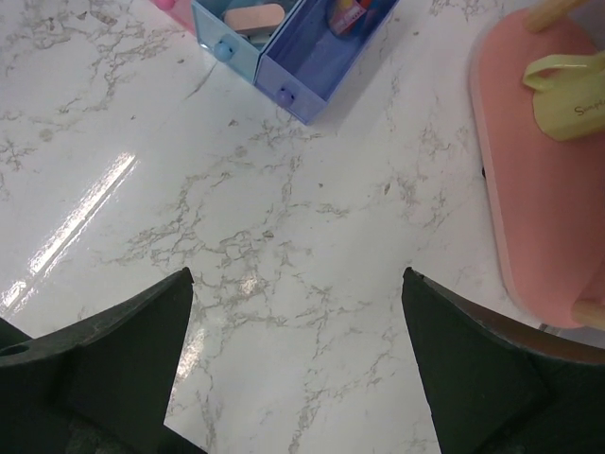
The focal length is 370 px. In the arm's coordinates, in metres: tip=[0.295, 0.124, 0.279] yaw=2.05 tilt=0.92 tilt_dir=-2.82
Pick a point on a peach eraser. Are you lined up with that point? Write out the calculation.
Peach eraser: at (250, 21)
Where the gripper would land, going straight down: (252, 256)
Gap right in the image ≈ -0.004 m
Gap up in the image ≈ 0.237 m
Image right, in the arm's axes = (cos(yaw), sin(yaw)) = (cos(2.05), sin(2.05)) = (-0.461, 0.887)
Image up, in the arm's axes = (-sin(yaw), cos(yaw)) = (-0.887, -0.461)
Move = gap right * image right + gap up * image up = -0.004 * (-0.461, 0.887) + 0.237 * (-0.887, -0.461) = (-0.208, -0.113) m
Target = tip + move = (0.295, 0.124) + (-0.208, -0.113) = (0.087, 0.011) m
Length of the move = sqrt((-0.208)^2 + (-0.113)^2) = 0.237 m
Lined up (within 0.02 m)? 0.237 >= 0.02, so no
